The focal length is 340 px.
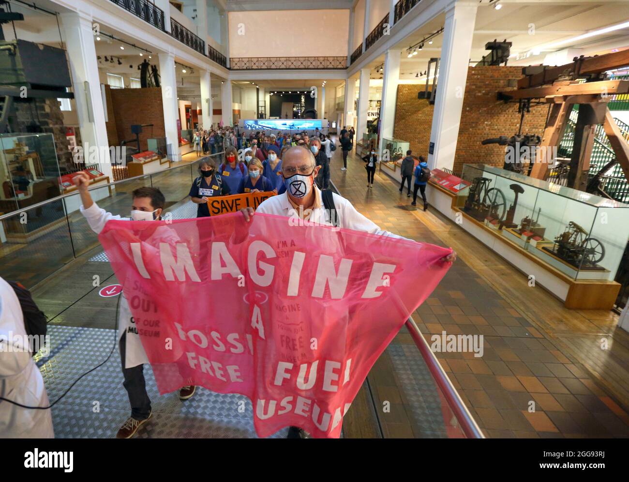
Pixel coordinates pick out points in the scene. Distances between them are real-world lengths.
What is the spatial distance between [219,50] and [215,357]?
106 ft

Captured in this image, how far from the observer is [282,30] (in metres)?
30.2

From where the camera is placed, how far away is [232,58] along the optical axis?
3064 cm

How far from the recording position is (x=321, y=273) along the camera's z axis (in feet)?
6.99

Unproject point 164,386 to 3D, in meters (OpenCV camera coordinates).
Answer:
(-1.09, 1.06, 2.47)

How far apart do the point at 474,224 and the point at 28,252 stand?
28.4ft

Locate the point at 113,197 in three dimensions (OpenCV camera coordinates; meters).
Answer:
(-4.02, -0.88, 6.79)

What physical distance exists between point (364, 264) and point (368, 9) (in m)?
23.8

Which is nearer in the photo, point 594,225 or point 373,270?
point 373,270

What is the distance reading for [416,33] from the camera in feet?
41.4

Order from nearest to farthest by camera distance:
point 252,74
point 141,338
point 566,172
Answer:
point 141,338 < point 566,172 < point 252,74

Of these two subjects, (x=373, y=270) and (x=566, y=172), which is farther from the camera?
(x=566, y=172)

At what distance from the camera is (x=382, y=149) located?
18.1m

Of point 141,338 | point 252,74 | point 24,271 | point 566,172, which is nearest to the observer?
point 141,338

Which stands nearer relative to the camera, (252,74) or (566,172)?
(566,172)

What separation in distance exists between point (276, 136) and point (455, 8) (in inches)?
609

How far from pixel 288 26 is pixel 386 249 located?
1339 inches

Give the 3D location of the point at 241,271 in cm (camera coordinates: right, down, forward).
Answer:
(-49, 21, 227)

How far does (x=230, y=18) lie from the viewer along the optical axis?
29.7 m

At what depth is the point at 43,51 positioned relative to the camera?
9.30 metres

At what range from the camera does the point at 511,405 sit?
10.8ft

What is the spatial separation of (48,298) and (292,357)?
403 centimetres

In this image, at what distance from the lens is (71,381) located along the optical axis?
2.81 meters
